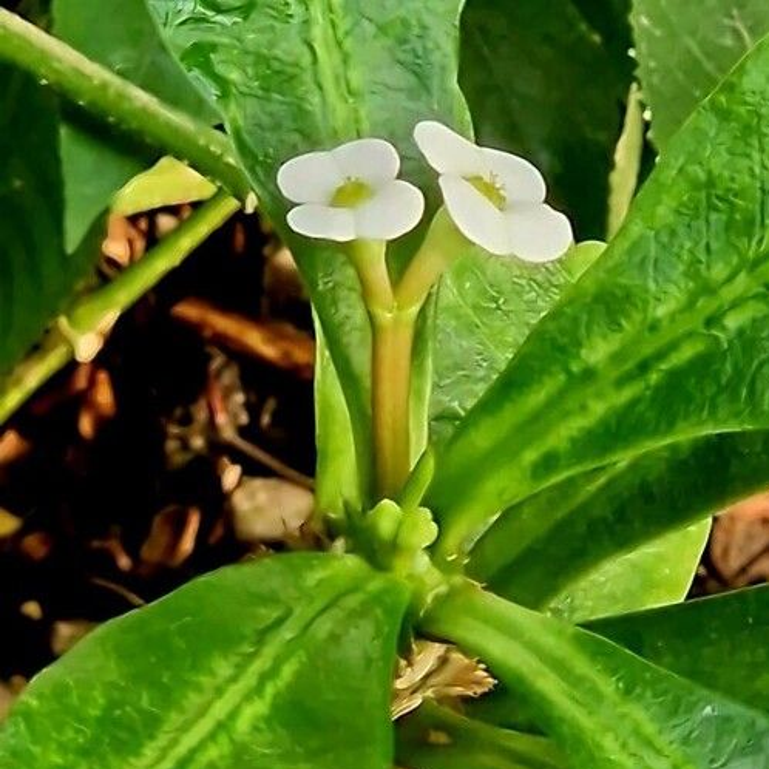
**Question:** Any idea how far the flower petal at (474,215) is from the flower stalk at (392,397)?
**Answer:** It comes to 2.5cm.

**Question:** Depth to the white flower at (494,196), please.
**Answer:** Around 24.6cm.

**Question:** Tell me: the leaf midrib at (178,746) or the flower stalk, which is nearer the camera?
**Answer:** The leaf midrib sits closer.

